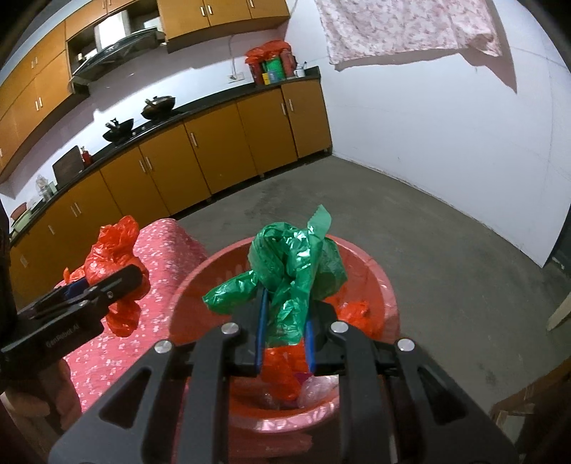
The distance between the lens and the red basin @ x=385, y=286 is 23cm.
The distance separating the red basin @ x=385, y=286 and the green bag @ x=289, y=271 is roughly 17cm.
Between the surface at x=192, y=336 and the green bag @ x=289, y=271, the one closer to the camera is the green bag @ x=289, y=271.
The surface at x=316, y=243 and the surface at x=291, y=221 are 116cm apart.
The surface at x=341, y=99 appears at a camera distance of 143cm.
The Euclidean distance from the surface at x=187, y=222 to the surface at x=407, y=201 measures 155cm.
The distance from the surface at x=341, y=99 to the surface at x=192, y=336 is 175cm.
